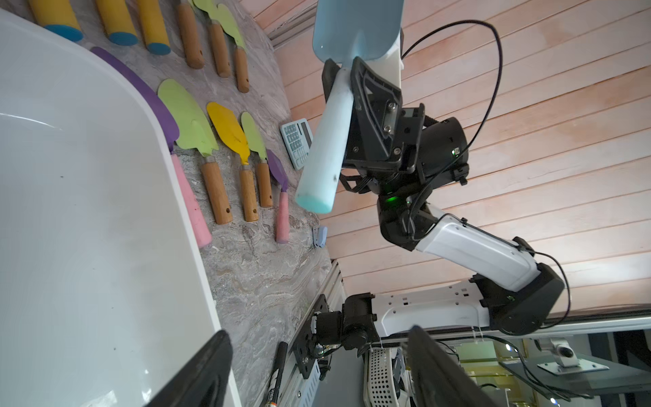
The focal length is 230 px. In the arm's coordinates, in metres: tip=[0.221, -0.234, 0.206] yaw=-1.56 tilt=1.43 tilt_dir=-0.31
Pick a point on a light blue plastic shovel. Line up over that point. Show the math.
Light blue plastic shovel: at (328, 140)
Going straight down, the gripper lands at: (70, 374)
Offset right in the image ≈ -0.017 m (measured in the arm's xy plane; from this camera angle, the point appears right of the landing spot)
Offset up in the image ≈ 0.107 m
Image right, in the arm's axes = (cos(yaw), sin(yaw)) = (cos(-1.56), sin(-1.56)) = (0.011, -1.000)
Image up, in the arm's axes = (-sin(yaw), cos(yaw)) = (1.000, 0.011)
Move = offset right × image right + offset up × image up = -0.017 × (0.011, -1.000) + 0.107 × (1.000, 0.011) = (0.107, 0.018) m
Target = tip + move = (0.221, -0.234) + (0.107, 0.018) = (0.328, -0.216) m
Length of the move = √(0.107² + 0.018²) = 0.109 m
Lined up already (within 0.02 m)? 0.109 ≥ 0.02, so no
